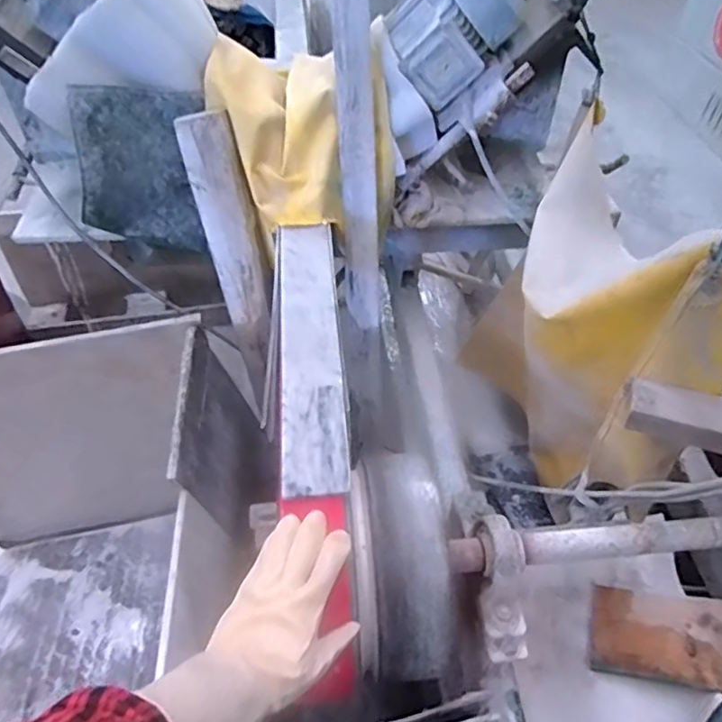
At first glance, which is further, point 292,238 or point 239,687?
point 292,238

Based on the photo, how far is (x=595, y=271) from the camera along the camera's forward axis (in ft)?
3.234

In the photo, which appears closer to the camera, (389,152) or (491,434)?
(389,152)

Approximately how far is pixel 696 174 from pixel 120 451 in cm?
230.7

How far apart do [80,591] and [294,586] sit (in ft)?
3.144

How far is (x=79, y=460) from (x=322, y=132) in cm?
82.8

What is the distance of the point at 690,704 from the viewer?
792 millimetres

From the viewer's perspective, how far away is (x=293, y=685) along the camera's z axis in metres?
0.511

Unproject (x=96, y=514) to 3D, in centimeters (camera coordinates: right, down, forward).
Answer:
(-59.8, 34.7, 137.0)

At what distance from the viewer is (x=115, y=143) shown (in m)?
0.902

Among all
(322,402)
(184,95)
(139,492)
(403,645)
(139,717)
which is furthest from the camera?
(139,492)

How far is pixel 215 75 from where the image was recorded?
3.051ft

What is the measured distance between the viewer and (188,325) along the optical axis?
1.043 metres

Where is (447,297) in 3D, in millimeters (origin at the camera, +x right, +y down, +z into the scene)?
(296, -218, 2016)

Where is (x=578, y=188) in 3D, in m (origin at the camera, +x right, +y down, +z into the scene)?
(0.374, -0.296, 1.010)

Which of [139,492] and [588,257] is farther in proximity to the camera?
[139,492]

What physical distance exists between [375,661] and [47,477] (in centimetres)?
90.3

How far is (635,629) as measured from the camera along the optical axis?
2.745 ft

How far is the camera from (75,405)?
1158mm

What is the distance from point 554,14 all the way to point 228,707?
103.1cm

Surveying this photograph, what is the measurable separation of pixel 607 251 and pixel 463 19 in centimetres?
43.6

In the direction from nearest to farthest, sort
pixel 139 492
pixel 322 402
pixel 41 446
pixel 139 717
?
1. pixel 139 717
2. pixel 322 402
3. pixel 41 446
4. pixel 139 492

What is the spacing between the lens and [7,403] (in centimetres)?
109.0
